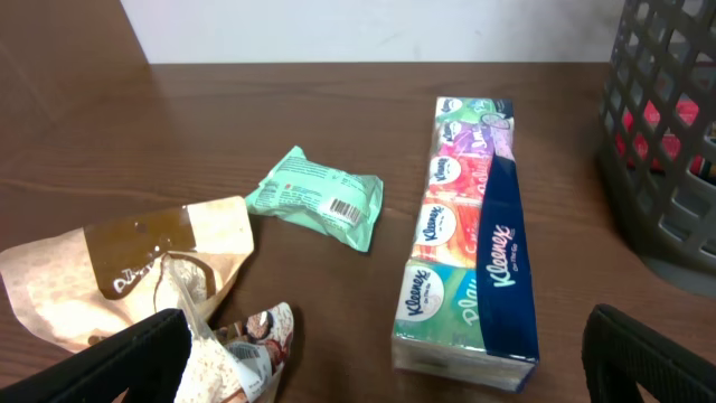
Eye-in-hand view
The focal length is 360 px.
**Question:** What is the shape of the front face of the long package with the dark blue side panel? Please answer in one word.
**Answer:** Rectangular

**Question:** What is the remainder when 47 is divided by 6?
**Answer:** The remainder is 5

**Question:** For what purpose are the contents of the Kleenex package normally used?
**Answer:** Wiping the nose or face

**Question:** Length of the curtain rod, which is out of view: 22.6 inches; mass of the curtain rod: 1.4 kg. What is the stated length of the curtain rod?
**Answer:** 22.6 inches

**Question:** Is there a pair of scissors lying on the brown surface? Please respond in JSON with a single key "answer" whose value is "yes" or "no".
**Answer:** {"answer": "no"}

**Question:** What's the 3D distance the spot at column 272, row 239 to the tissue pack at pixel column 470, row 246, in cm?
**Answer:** 17.4

